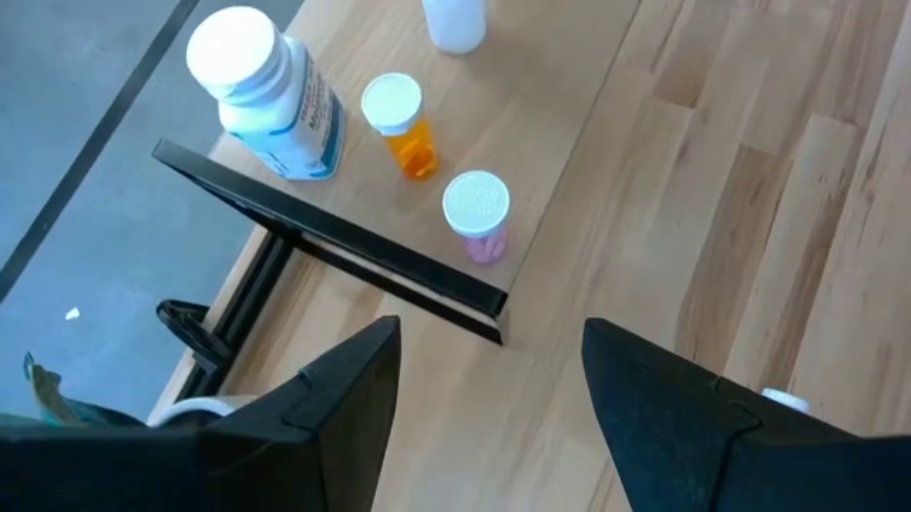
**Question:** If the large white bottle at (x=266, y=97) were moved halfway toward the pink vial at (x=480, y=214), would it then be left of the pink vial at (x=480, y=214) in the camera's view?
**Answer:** yes

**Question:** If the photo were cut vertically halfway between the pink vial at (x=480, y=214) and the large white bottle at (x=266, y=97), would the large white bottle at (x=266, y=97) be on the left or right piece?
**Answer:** left

